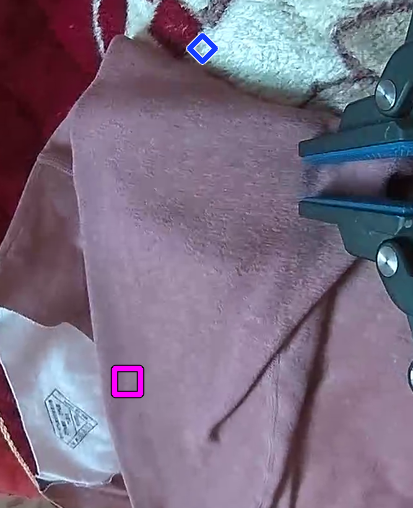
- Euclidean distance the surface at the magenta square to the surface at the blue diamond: 17.3 cm
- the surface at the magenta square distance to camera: 20.2 cm
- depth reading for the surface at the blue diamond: 13.7 cm
